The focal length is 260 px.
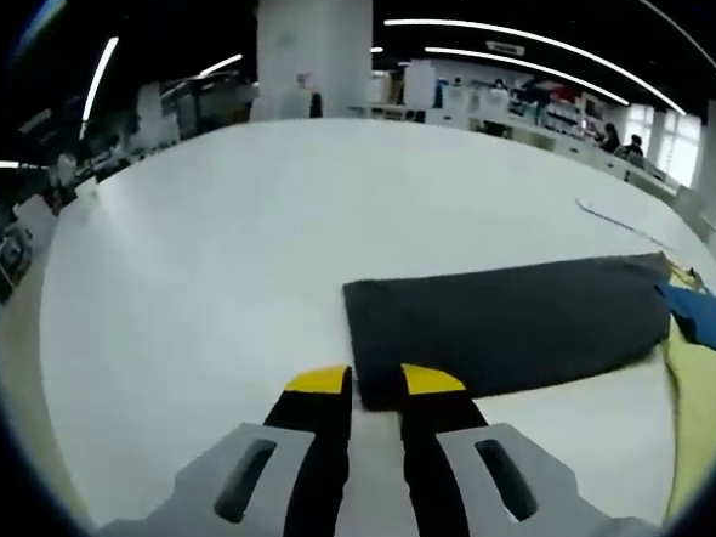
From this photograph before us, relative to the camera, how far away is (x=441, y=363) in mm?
132

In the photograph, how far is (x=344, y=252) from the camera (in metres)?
0.227

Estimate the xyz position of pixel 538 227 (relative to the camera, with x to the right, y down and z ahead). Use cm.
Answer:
(20.8, -4.6, 24.3)

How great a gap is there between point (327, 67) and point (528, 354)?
9.183 feet

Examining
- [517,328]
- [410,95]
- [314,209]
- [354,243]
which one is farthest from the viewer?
[410,95]

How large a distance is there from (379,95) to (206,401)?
2.580 meters

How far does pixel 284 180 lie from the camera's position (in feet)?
1.269

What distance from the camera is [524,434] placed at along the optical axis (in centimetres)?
9.1

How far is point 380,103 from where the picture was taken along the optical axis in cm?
208.3

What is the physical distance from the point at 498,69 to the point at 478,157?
213.40 inches

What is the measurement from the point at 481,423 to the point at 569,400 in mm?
97

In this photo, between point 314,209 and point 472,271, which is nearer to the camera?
point 472,271

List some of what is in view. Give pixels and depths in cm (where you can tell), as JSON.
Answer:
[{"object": "blue panel", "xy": [702, 315]}, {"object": "long dark grey sleeve", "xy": [507, 324], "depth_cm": 15.0}, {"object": "white table", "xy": [216, 253], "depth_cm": 23.2}]

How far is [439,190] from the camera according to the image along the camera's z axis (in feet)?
1.069

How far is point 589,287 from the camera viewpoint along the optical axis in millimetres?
158

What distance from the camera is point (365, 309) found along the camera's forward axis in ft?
0.547

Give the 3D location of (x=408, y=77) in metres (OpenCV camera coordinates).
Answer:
(0.426, -1.700, 1.805)

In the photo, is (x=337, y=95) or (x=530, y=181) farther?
(x=337, y=95)
